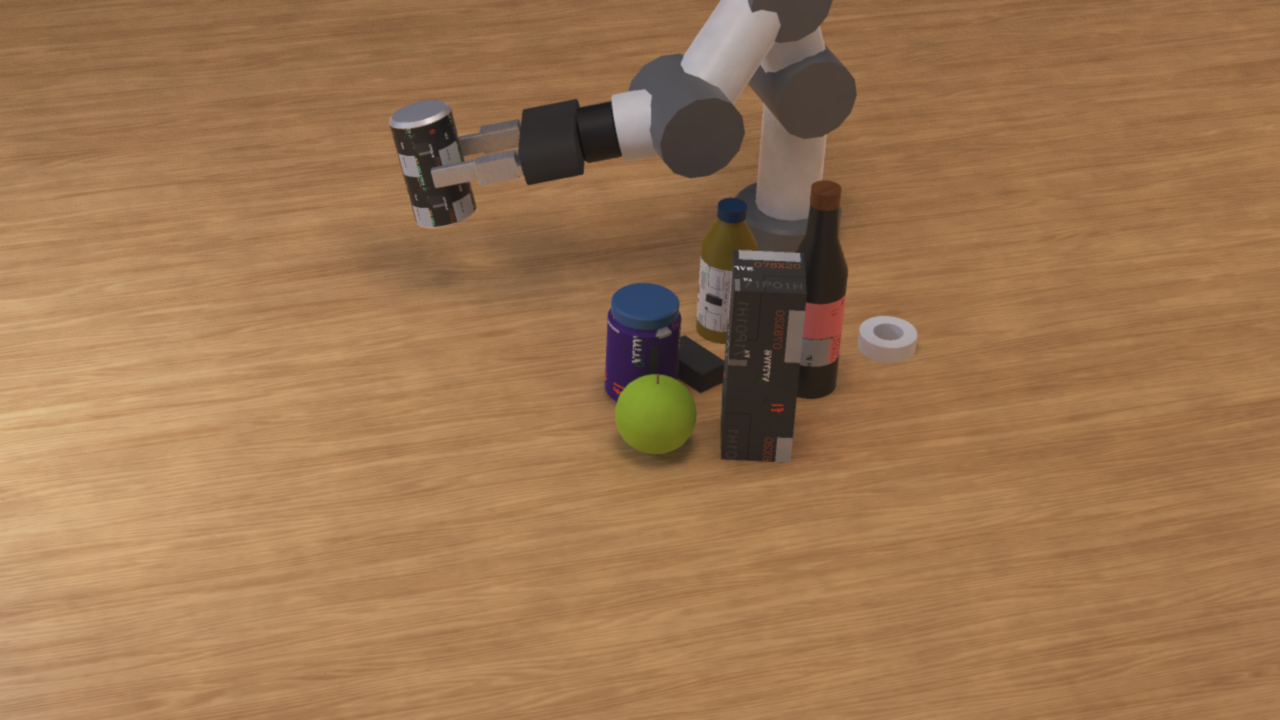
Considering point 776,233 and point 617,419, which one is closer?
point 617,419

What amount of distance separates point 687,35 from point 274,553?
1157mm

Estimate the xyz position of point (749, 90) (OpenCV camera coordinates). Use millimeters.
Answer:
(135, -333, 3108)

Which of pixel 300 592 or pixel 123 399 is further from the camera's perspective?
pixel 123 399

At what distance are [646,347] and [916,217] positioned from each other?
519 millimetres

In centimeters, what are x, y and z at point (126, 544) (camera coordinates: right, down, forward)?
(-47.3, 17.0, 231.7)

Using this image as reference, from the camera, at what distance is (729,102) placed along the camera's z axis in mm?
2547

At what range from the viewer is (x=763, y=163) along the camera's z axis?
9.077ft

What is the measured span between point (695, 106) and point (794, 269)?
0.240 m

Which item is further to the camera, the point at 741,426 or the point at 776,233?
the point at 776,233

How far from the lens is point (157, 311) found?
264.0 cm

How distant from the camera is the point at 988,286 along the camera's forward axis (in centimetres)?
275.5

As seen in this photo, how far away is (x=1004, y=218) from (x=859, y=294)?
0.250 metres

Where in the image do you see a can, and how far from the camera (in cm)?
(424, 152), 258.0 cm

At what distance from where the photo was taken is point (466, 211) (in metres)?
2.623

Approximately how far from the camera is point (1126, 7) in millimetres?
3350

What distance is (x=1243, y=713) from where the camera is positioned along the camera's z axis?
2.192 meters

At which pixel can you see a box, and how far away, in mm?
(699,366), 2558 mm

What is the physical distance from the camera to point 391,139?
2966 millimetres
